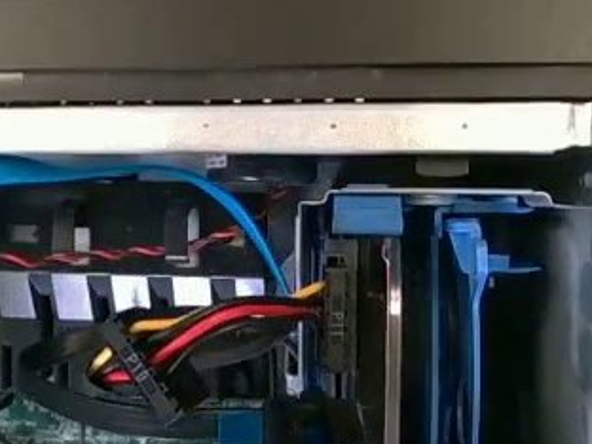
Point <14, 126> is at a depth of 17.1 centimetres.
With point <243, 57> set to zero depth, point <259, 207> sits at 6.6 centimetres.
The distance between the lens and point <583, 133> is 16.1 centimetres.
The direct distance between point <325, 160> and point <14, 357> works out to 13.8 centimetres.
